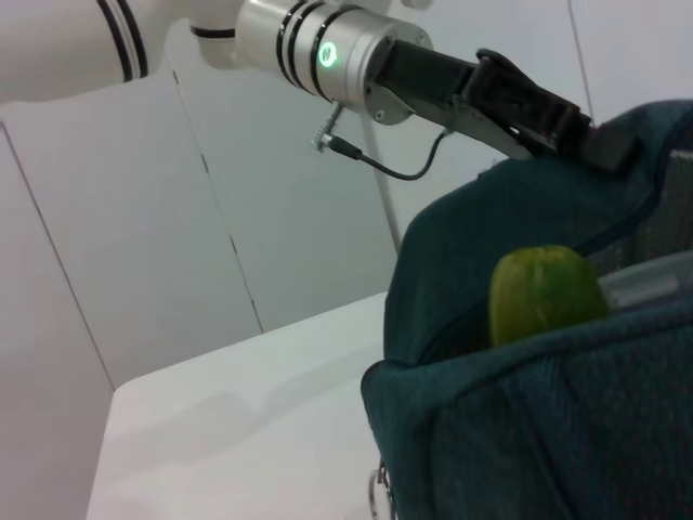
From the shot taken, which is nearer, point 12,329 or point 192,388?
point 192,388

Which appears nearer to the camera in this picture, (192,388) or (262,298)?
(192,388)

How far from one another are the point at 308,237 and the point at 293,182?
0.149m

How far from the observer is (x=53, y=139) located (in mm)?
1507

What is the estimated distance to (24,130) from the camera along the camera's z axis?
4.891 feet

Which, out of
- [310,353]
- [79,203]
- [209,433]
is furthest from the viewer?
[79,203]

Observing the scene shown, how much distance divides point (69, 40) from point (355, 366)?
0.351 m

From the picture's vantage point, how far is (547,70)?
0.770 m

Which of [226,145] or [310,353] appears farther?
[226,145]

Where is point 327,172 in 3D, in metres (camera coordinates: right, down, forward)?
(-0.067, -0.227, 1.647)

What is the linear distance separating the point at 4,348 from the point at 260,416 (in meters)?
1.267

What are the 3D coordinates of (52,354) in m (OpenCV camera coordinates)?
(-0.733, 0.223, 1.608)

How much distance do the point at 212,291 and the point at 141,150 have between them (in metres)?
0.389

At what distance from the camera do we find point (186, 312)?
167.6 centimetres

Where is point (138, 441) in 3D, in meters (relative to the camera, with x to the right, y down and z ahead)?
(-0.187, 0.155, 0.573)

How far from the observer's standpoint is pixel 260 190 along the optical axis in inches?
64.20

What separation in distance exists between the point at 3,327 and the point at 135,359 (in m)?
0.308

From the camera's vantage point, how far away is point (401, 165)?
143.2 centimetres

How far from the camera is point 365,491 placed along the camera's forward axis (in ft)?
1.384

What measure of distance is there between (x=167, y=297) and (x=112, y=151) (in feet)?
1.239

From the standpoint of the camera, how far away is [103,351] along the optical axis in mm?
1641

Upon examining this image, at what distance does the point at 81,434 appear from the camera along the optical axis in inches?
65.63

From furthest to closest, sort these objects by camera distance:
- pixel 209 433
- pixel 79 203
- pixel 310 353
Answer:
1. pixel 79 203
2. pixel 310 353
3. pixel 209 433
